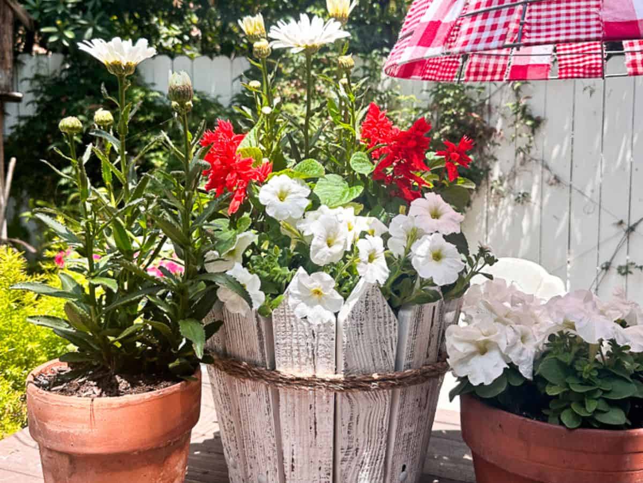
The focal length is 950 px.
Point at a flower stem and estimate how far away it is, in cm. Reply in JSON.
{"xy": [123, 134], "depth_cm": 115.7}
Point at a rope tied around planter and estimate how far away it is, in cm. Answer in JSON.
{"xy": [331, 382], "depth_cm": 113.7}
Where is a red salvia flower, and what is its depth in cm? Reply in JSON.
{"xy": [230, 165], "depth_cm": 113.5}
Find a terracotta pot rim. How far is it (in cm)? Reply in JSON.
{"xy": [105, 400], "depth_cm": 111.6}
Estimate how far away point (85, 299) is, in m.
1.176
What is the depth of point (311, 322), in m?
1.110
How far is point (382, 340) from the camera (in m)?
1.150
